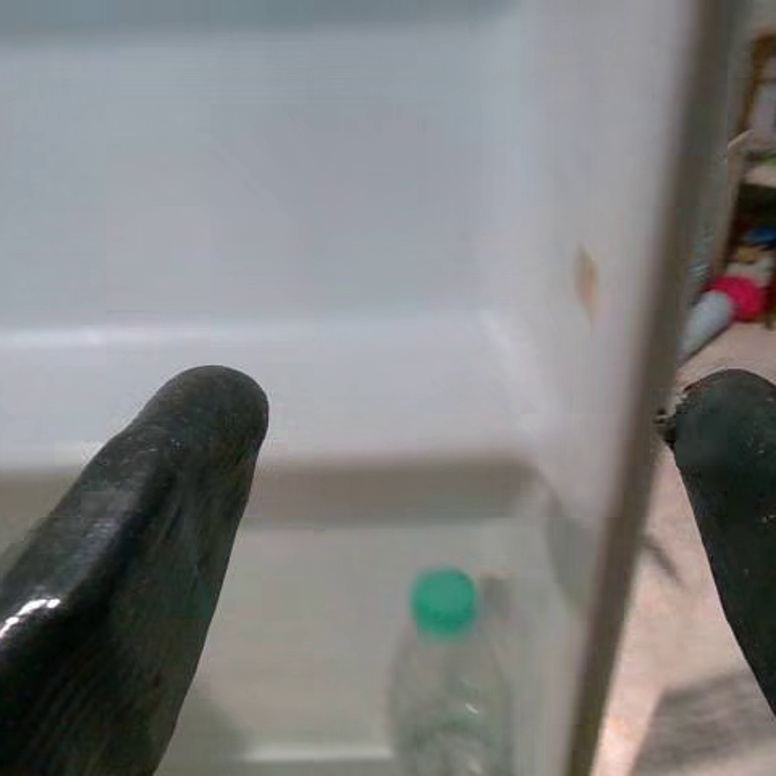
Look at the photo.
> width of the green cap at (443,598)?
2.7 cm
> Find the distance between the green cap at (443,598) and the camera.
26.9 cm
